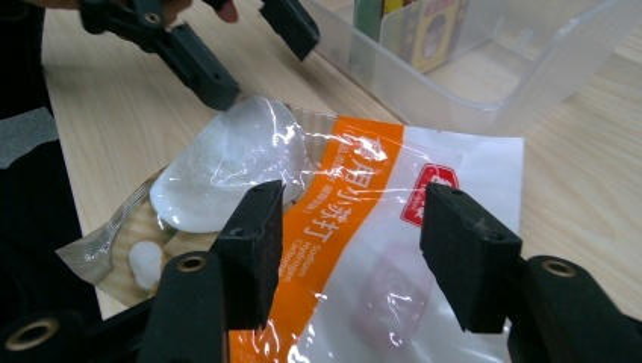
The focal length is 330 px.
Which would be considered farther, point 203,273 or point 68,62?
point 68,62

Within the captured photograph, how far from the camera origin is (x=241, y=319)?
0.241ft

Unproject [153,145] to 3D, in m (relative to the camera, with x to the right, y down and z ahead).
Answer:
(-0.121, -0.026, 0.237)

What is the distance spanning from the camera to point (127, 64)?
0.303 metres

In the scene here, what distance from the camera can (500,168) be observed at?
0.537 ft

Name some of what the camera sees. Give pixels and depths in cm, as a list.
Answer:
- bag [364,204]: 15.6 cm

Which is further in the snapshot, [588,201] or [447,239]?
[588,201]

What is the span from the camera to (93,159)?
0.234m

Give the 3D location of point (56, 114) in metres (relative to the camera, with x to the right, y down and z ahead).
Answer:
(-0.216, -0.055, 0.267)

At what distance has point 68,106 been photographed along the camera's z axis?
272 millimetres

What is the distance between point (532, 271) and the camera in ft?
0.211

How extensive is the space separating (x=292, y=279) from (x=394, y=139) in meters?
0.090

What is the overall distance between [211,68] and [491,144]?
0.146 m

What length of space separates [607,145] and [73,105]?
0.394 meters

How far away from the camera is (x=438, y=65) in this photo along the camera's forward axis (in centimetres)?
25.9

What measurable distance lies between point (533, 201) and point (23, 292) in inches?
14.92

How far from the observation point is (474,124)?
17.1 cm

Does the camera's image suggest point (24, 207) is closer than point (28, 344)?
No
